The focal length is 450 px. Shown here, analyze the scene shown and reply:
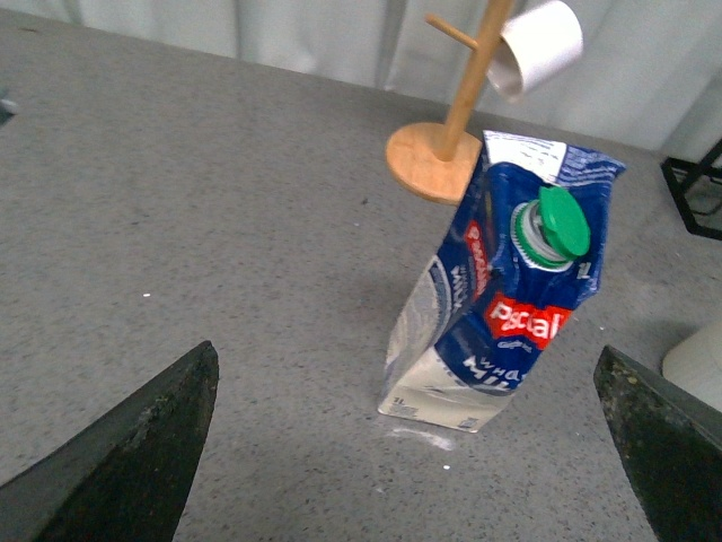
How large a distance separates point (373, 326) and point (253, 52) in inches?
16.72

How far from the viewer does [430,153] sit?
506 millimetres

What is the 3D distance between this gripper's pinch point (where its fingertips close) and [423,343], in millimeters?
171

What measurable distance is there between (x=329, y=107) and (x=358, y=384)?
362 millimetres

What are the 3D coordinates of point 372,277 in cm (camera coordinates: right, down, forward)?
(1.1, -0.1, 39.9)

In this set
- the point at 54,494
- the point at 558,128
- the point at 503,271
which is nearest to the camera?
the point at 54,494

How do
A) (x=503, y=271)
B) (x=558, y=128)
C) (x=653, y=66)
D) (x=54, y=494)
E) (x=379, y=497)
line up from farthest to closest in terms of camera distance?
(x=558, y=128), (x=653, y=66), (x=379, y=497), (x=503, y=271), (x=54, y=494)

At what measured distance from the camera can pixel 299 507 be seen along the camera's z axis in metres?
0.28

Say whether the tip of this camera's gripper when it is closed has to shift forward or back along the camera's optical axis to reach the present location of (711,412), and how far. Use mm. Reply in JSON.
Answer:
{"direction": "back", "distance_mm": 24}

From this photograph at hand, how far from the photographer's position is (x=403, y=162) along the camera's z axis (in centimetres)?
49.0

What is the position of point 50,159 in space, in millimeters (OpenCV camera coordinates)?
(-295, -113, 424)

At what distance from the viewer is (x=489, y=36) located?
39.1 centimetres

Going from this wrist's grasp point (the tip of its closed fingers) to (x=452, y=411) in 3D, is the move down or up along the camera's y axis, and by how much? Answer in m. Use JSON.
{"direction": "down", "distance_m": 0.069}

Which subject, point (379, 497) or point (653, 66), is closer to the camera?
point (379, 497)

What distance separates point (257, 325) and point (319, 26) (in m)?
0.40

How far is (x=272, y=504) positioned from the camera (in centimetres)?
27.7

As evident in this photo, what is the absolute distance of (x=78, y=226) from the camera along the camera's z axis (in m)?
0.38

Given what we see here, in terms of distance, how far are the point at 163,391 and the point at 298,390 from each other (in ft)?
0.83

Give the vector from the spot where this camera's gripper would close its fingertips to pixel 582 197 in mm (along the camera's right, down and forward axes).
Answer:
(87, -54, 94)

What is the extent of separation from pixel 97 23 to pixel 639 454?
2.377 ft

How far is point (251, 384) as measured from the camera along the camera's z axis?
0.32 metres

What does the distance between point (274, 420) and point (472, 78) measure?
348 millimetres

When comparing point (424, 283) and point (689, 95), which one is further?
point (689, 95)

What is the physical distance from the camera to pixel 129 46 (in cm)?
56.5

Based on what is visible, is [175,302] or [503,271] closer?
[503,271]

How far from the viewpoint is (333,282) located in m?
0.39

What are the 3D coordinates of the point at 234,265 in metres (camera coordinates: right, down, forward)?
(-0.107, -0.010, 0.382)
